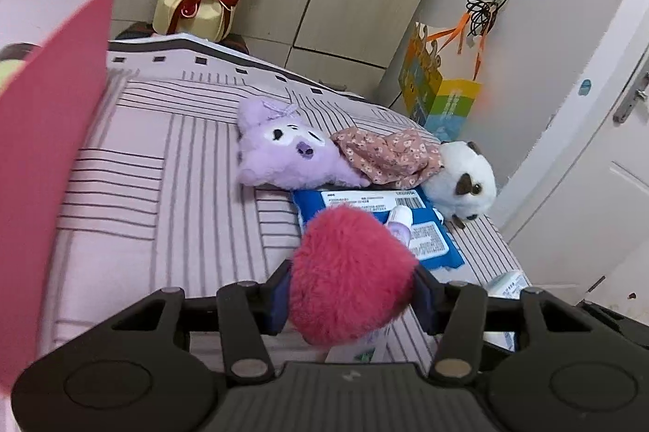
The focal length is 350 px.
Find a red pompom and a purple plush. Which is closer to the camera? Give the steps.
Red pompom: pixel (351, 272), depth ≈ 13.2 cm
Purple plush: pixel (284, 152), depth ≈ 23.8 cm
Comparison: 13.2 < 23.8
Closer: red pompom
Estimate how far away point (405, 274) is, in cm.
13.4
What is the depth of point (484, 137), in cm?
74.3
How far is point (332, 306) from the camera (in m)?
0.126
